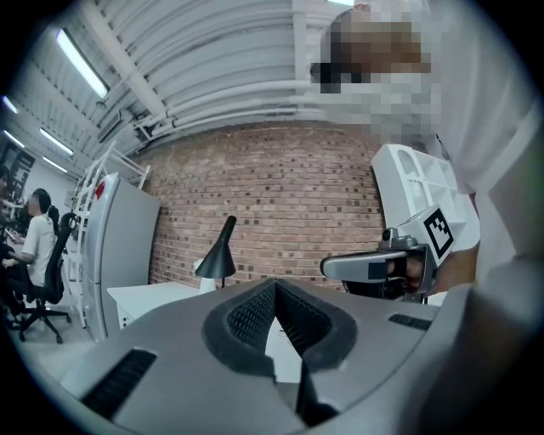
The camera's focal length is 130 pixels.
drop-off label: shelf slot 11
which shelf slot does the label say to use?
The label says shelf slot 11.
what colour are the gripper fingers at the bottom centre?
The gripper fingers are black.
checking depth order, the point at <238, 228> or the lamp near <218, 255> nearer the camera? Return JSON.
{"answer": "lamp near <218, 255>"}
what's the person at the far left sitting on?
a black office chair
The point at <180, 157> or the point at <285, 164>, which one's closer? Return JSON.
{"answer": "point at <285, 164>"}
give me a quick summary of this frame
A fisheye wrist view of a workshop-like room with a brick wall, a dark cone-shaped object behind the gripper jaws, a second gripper on the right, and people seated at the far left.
